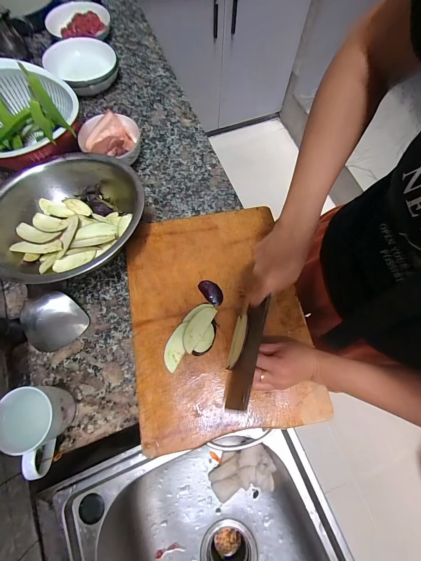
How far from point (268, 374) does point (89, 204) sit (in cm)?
45.3

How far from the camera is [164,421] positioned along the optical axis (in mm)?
389

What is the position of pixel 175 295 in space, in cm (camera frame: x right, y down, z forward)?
(-6.2, 2.6, 45.8)

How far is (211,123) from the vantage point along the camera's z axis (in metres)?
1.591

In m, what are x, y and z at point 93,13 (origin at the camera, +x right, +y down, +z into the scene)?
(-0.328, -0.748, 0.720)

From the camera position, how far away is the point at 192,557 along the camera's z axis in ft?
1.613

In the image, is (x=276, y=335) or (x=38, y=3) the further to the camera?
(x=38, y=3)

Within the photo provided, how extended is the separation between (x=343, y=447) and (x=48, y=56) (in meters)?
1.646

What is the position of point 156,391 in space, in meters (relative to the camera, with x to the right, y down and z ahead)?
(-0.084, 0.173, 0.403)

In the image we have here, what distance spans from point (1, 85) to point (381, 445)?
166.9 cm

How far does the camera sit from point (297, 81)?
4.369ft

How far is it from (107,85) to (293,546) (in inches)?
42.67

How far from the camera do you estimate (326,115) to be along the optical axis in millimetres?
295

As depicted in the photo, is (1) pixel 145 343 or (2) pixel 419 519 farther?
(2) pixel 419 519

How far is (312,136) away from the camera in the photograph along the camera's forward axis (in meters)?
0.306

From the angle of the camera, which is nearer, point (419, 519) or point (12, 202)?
point (12, 202)

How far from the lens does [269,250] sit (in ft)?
1.094

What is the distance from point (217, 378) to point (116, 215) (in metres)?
0.358

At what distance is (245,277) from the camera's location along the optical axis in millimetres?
470

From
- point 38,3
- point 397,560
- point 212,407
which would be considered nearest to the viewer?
point 212,407

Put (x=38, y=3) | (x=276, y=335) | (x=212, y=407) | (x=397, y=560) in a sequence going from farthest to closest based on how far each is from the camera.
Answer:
(x=397, y=560)
(x=38, y=3)
(x=276, y=335)
(x=212, y=407)

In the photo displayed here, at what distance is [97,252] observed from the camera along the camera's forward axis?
1.526 ft

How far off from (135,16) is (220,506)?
1.281 m
